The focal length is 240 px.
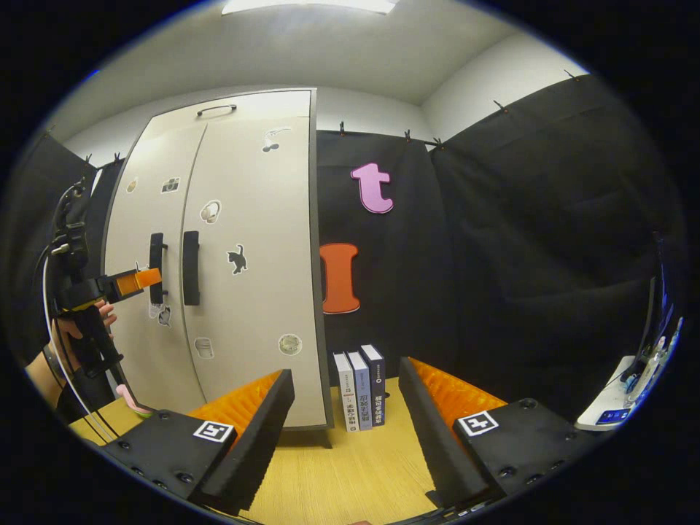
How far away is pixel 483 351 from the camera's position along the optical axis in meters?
0.878

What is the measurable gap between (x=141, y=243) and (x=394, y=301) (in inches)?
37.87

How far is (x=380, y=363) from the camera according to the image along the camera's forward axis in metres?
0.580

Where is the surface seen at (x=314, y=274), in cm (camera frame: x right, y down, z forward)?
(-6.7, 2.6, 43.9)

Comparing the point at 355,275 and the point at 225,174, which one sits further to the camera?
the point at 355,275

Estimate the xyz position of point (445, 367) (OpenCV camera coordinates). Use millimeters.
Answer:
(491, 600, 1006)

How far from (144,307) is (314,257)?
1.309ft

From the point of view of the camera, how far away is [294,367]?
400mm

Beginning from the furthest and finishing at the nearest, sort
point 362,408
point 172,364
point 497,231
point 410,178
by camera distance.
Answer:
point 410,178 > point 497,231 > point 362,408 > point 172,364

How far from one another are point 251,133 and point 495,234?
3.239 ft

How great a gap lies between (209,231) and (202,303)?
16.0 cm

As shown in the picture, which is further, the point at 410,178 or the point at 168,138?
the point at 410,178

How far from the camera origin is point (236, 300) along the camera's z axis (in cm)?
39.1

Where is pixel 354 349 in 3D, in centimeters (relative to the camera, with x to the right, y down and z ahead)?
(2.5, 44.0, 97.5)

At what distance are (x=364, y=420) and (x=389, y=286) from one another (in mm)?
643

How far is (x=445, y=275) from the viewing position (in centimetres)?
105.5

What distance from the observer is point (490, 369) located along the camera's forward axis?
0.823 metres

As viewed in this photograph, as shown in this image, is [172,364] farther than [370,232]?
No

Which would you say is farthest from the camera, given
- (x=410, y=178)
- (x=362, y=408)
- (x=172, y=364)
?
(x=410, y=178)

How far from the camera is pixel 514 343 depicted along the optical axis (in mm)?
746

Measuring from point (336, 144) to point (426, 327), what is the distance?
1136 mm

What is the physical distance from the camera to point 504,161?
77.5 centimetres

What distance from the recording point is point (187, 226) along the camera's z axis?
38.4 cm
